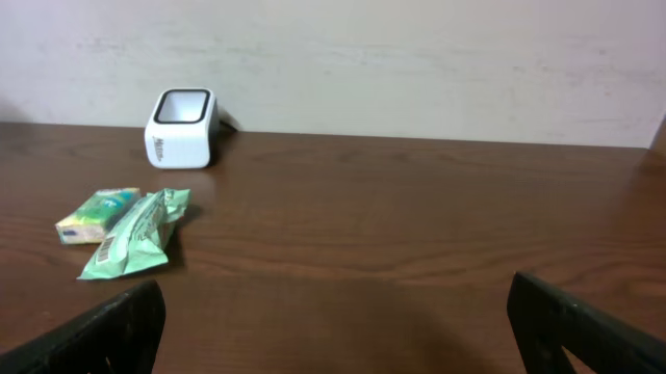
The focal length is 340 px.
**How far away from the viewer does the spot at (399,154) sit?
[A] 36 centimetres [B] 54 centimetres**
[B]

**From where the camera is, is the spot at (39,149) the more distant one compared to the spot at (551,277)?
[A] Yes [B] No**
[A]

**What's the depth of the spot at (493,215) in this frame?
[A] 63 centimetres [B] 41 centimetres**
[B]

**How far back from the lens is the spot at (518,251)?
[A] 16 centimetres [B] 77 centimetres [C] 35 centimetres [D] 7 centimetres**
[C]

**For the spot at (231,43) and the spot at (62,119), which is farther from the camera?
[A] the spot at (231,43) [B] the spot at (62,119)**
[B]

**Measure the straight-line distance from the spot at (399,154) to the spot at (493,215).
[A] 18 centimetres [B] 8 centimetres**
[A]

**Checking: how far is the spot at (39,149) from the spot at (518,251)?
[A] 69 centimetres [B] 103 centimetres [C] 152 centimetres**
[A]

